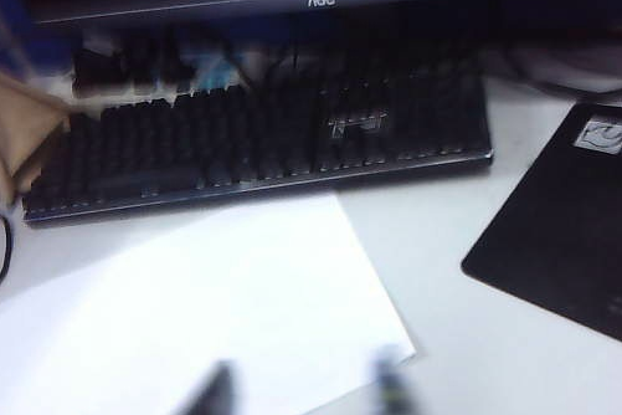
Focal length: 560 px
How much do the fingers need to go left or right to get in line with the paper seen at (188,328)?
116 mm to the left
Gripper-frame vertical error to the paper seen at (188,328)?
242 mm down
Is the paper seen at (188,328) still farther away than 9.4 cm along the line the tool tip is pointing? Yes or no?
yes
